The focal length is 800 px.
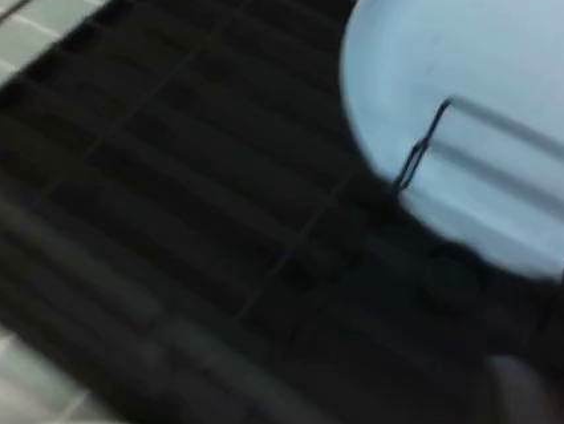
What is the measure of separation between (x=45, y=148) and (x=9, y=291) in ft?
0.306

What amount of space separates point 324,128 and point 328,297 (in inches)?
4.33

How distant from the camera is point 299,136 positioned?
0.454 metres

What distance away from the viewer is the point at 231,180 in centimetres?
43.2

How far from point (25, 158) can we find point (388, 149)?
19.3 cm

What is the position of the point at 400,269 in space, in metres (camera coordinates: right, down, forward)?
(0.060, 0.029, 0.407)

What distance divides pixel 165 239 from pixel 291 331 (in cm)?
8.0

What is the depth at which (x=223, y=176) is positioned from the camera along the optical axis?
1.419 ft

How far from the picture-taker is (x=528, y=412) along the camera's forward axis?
0.315 feet

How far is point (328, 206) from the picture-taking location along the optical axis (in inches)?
16.84

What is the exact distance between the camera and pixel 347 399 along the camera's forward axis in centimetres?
36.7

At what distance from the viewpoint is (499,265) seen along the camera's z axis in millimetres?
409

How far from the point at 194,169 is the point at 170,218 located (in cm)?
3.5

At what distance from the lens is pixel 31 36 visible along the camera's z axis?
1.676 ft

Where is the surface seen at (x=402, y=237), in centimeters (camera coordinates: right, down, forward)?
(6.3, 1.3, 41.8)

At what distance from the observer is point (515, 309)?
1.310 ft

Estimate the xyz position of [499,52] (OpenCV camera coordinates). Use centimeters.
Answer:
(10.4, -7.6, 38.4)

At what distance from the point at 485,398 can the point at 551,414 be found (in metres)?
0.011
